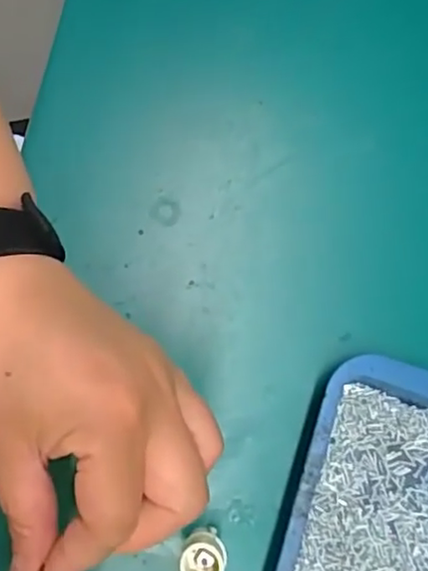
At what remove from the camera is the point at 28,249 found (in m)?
0.241

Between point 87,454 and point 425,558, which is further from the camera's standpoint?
point 425,558

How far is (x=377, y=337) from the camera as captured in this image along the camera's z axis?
337 millimetres

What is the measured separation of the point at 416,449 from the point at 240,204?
5.94 inches

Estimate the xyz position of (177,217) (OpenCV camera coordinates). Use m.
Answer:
(-0.021, -0.038, 0.335)

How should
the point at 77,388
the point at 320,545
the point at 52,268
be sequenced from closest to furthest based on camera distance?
the point at 77,388, the point at 52,268, the point at 320,545

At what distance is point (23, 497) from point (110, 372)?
0.060 metres

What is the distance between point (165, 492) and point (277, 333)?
128 mm

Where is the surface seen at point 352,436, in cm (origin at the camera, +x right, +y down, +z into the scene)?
(6.7, 7.3, 32.4)

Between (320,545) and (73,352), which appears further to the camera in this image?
(320,545)

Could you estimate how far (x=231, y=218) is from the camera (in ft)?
1.112

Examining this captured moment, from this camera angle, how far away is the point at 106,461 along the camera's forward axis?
0.209 meters

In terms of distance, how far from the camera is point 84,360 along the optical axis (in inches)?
8.26

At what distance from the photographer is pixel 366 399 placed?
325mm

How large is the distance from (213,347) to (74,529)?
0.131m

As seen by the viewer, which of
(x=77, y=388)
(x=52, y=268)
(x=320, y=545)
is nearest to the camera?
(x=77, y=388)

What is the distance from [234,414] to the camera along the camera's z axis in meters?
0.328

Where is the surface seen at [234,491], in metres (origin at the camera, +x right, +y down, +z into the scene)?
(0.009, 0.101, 0.323)

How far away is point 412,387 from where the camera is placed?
0.316 meters

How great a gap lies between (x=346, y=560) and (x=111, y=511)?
149 millimetres

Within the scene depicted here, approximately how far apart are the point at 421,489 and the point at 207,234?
0.536 ft

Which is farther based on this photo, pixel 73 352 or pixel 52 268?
pixel 52 268

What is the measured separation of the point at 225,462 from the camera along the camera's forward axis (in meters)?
0.324
